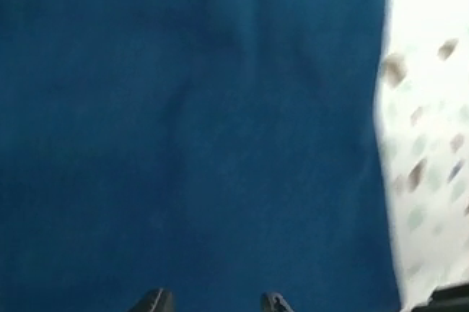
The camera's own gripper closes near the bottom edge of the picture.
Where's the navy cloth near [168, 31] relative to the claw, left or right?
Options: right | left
left

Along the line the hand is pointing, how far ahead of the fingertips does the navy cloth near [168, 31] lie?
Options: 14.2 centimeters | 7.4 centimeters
14.2 centimeters

